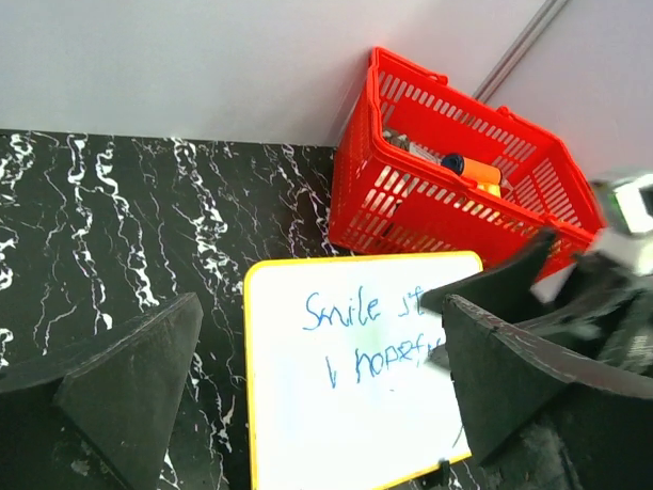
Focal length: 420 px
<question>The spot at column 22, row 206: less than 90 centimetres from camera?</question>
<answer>Yes</answer>
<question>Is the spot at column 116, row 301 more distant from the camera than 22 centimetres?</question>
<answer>Yes</answer>
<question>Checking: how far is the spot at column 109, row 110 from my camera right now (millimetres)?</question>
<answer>Seen from the camera, the spot at column 109, row 110 lies at a depth of 644 millimetres.</answer>
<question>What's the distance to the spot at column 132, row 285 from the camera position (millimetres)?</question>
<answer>The estimated depth of the spot at column 132, row 285 from the camera is 539 millimetres.</answer>
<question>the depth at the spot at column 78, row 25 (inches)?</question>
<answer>The range from the camera to the spot at column 78, row 25 is 20.9 inches.</answer>
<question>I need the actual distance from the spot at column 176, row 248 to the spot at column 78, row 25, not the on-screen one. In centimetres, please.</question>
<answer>The distance of the spot at column 176, row 248 from the spot at column 78, row 25 is about 31.6 centimetres.</answer>
